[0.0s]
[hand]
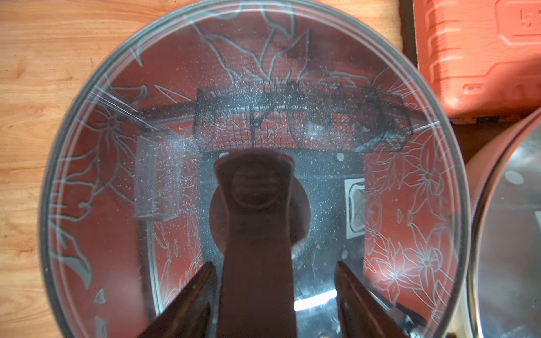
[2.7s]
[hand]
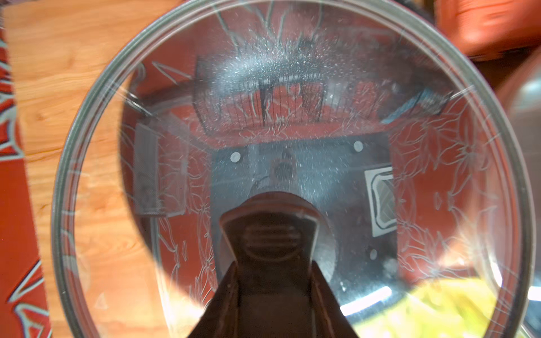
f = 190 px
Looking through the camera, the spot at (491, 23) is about 0.18 m away.
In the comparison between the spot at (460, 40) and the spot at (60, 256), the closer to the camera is the spot at (60, 256).
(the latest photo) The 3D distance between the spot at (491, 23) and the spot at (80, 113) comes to 0.36 m.
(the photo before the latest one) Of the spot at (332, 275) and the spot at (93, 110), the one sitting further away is the spot at (332, 275).
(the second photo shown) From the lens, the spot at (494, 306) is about 0.14 m away.
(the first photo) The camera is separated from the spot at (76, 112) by 0.14 m.
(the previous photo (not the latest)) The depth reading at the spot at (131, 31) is 0.24 m.
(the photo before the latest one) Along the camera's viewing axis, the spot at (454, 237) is 0.15 m out.
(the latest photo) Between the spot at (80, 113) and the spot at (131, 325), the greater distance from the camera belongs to the spot at (131, 325).
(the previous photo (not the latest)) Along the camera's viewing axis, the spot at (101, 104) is 0.15 m out.
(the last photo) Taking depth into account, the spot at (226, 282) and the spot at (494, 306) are 0.21 m apart.
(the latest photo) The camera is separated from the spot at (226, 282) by 0.08 m.
